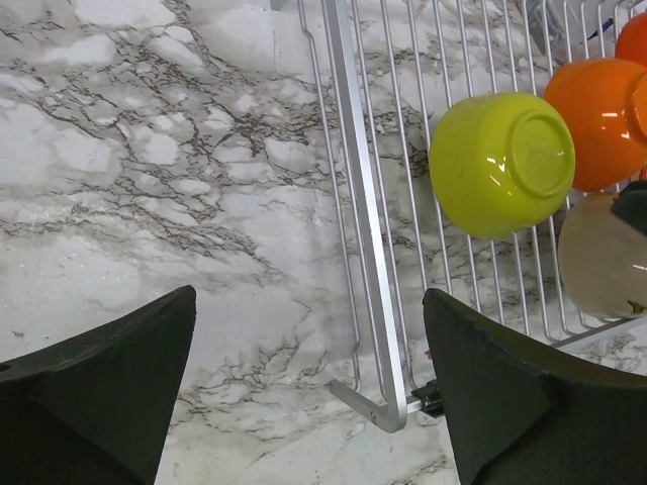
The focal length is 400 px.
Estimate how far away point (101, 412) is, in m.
0.087
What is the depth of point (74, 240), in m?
0.243
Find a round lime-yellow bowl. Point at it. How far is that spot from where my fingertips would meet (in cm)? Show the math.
Where the fingertips would meet: at (308, 297), depth ≈ 14.9 cm
Round lime-yellow bowl: at (501, 154), depth ≈ 25.7 cm
Ahead = object depth - fingertip depth = 25.7 - 14.9 = 10.8 cm
Right of the fingertips ≈ 12.1 cm
Down from the fingertips ≈ -8.0 cm
Straight-line distance = √(ahead² + right² + down²) = √(10.8² + 12.1² + (-8.0)²) = 18.1 cm
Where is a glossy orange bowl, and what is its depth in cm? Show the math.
Pixel: (598, 95)
Edge pixels: (595, 59), (595, 190)
Size in pixels = 190 - 59 = 131 px
Actual size ≈ 10.8 cm
Distance from the camera = focal length · actual size / size in pixels = 400 · 10.8 / 131 = 33.0 cm
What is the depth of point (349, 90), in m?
0.214
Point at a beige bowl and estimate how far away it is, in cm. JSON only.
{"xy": [603, 250], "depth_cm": 31.3}
